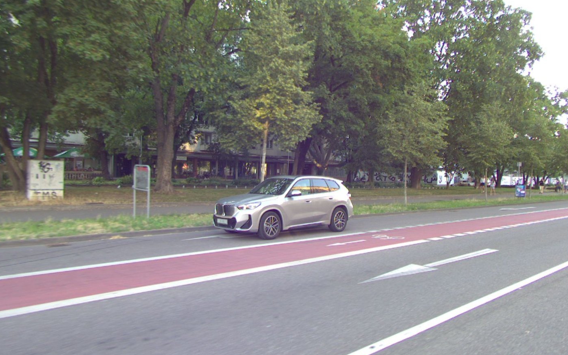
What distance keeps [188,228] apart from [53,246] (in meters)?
3.69

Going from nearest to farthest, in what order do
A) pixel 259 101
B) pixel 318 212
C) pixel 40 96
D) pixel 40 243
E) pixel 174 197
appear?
1. pixel 40 243
2. pixel 318 212
3. pixel 40 96
4. pixel 259 101
5. pixel 174 197

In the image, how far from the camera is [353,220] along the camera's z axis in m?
14.8

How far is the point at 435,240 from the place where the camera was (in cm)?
1017

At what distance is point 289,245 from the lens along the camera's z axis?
9.04 meters

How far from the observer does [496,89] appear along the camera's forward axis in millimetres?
29656

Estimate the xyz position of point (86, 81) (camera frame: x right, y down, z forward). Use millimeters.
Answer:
(-6397, -2983, 12855)

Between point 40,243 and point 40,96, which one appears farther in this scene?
point 40,96

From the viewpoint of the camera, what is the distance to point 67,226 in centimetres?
1045

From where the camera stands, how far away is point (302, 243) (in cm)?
935

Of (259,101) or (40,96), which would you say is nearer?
(40,96)

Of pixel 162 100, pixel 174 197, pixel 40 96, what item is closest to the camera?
pixel 40 96

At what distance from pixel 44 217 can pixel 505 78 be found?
108 feet

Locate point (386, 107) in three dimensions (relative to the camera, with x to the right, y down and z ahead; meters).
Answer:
(6.40, -4.21, 25.57)

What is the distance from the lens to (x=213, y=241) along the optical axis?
9.45 metres

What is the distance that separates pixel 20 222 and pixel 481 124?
103 feet

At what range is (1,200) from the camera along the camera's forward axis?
14179 millimetres

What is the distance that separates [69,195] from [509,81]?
31.5 meters

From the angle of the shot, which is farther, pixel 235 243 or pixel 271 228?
pixel 271 228

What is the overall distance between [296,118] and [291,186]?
13.5ft

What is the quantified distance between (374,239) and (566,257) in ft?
12.6

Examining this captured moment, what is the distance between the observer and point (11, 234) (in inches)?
358

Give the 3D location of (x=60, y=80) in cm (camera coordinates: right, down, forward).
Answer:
(-809, -336, 1435)
